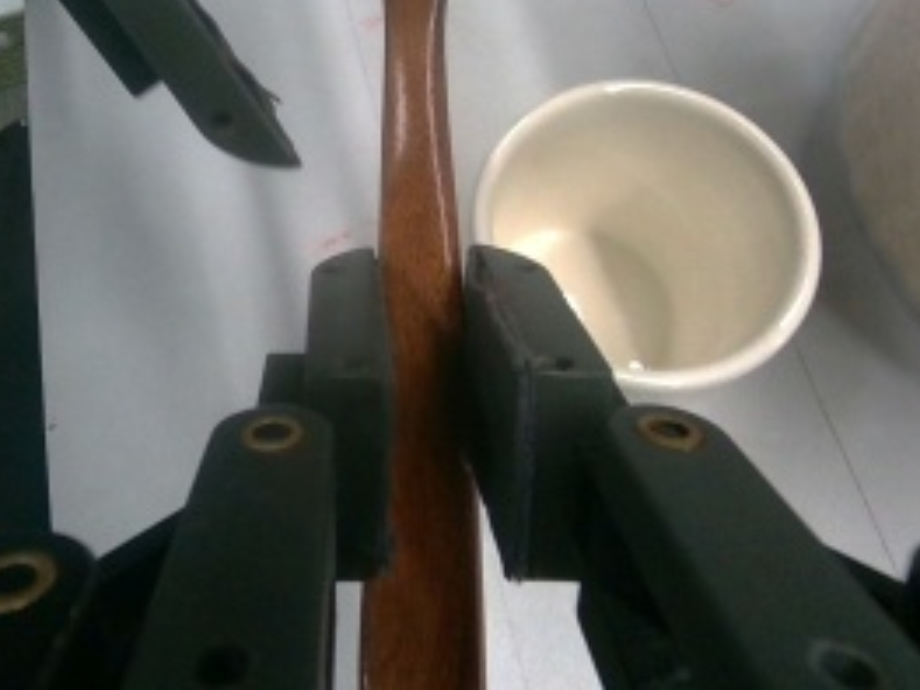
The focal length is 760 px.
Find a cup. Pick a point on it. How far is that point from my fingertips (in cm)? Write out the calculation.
Where the fingertips would meet: pixel (415, 313), depth ≈ 11.2 cm
Cup: pixel (641, 190), depth ≈ 17.9 cm
Forward = object depth − fingertip depth = 17.9 − 11.2 = 6.7 cm
Right of the fingertips ≈ 5.9 cm
Down from the fingertips ≈ -2.5 cm
Straight-line distance = √(forward² + right² + down²) = √(6.7² + 5.9² + (-2.5)²) = 9.3 cm
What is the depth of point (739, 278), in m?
0.158
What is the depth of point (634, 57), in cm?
23.5
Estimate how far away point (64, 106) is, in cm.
24.0
